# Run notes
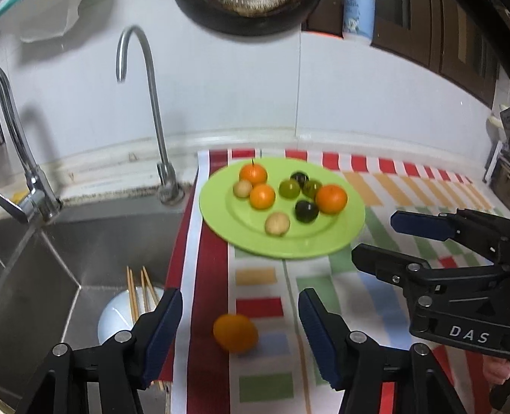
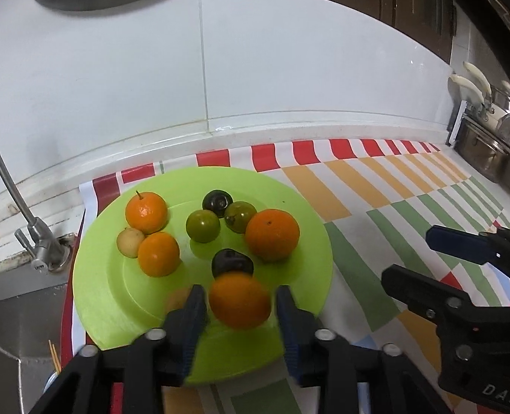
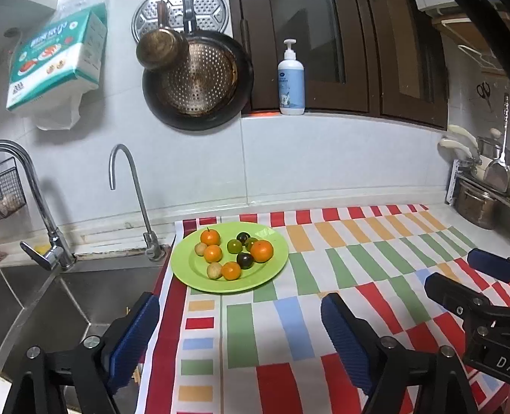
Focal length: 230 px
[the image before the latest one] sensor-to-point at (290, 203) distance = 220 mm
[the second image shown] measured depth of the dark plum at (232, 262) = 151 mm
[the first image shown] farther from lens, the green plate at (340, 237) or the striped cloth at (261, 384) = the green plate
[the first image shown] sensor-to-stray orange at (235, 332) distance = 151 mm
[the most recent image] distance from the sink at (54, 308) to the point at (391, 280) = 691 mm
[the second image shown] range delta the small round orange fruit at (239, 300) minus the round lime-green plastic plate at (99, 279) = -44 mm
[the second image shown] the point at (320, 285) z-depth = 151 mm
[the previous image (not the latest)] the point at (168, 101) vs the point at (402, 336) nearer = the point at (402, 336)
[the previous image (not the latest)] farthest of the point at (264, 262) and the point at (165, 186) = the point at (165, 186)
